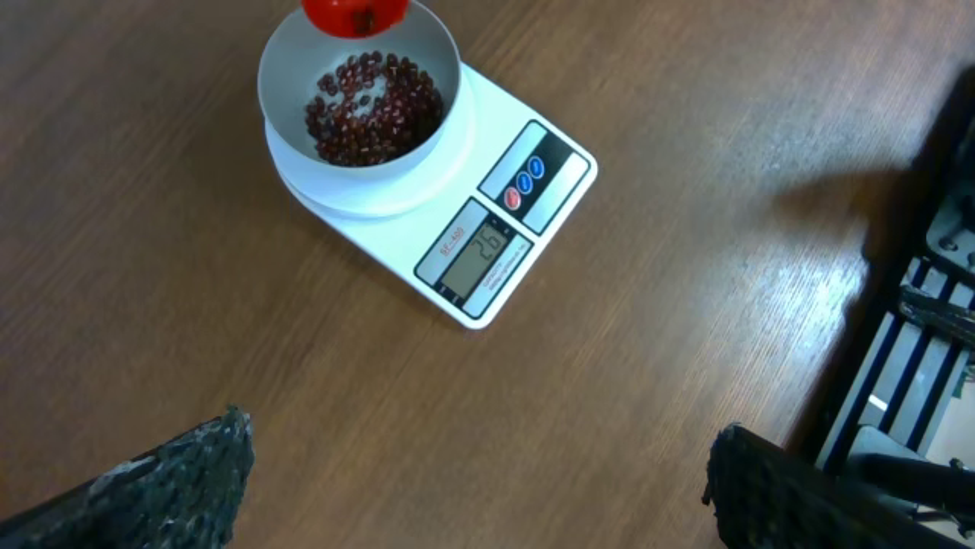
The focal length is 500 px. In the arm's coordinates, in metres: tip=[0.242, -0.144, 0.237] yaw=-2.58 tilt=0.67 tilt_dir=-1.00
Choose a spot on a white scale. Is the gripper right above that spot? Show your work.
White scale: at (462, 235)
Spot straight below the gripper: (489, 404)
Error right in the image ≈ -0.019 m
Error up in the image ≈ 0.112 m
Image right, in the arm's axes = (cos(yaw), sin(yaw)) = (cos(-2.58), sin(-2.58)) = (-0.846, -0.533)
Image up, in the arm's axes = (-sin(yaw), cos(yaw)) = (0.533, -0.846)
Move = error right * image right + error up * image up = -0.019 * (-0.846, -0.533) + 0.112 * (0.533, -0.846) = (0.076, -0.085) m
New position = tip + move = (0.242, -0.144) + (0.076, -0.085) = (0.318, -0.229) m
Length of the move = sqrt(0.076^2 + (-0.085)^2) = 0.114 m
Lined up (within 0.02 m)? 0.114 >= 0.02, so no
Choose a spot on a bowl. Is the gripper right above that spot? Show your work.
Bowl: at (306, 54)
Spot straight below the gripper: (489, 404)
Error right in the image ≈ -0.120 m
Error up in the image ≈ 0.222 m
Image right, in the arm's axes = (cos(yaw), sin(yaw)) = (cos(-2.58), sin(-2.58)) = (-0.846, -0.533)
Image up, in the arm's axes = (-sin(yaw), cos(yaw)) = (0.533, -0.846)
Move = error right * image right + error up * image up = -0.120 * (-0.846, -0.533) + 0.222 * (0.533, -0.846) = (0.220, -0.124) m
New position = tip + move = (0.242, -0.144) + (0.220, -0.124) = (0.462, -0.268) m
Length of the move = sqrt(0.220^2 + (-0.124)^2) = 0.253 m
Lined up (within 0.02 m)? 0.253 >= 0.02, so no
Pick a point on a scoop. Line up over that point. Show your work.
Scoop: at (357, 23)
Spot straight below the gripper: (489, 404)
Error right in the image ≈ -0.073 m
Error up in the image ≈ 0.207 m
Image right, in the arm's axes = (cos(yaw), sin(yaw)) = (cos(-2.58), sin(-2.58)) = (-0.846, -0.533)
Image up, in the arm's axes = (-sin(yaw), cos(yaw)) = (0.533, -0.846)
Move = error right * image right + error up * image up = -0.073 * (-0.846, -0.533) + 0.207 * (0.533, -0.846) = (0.172, -0.136) m
New position = tip + move = (0.242, -0.144) + (0.172, -0.136) = (0.414, -0.280) m
Length of the move = sqrt(0.172^2 + (-0.136)^2) = 0.219 m
Lined up already (within 0.02 m)? 0.219 >= 0.02, so no
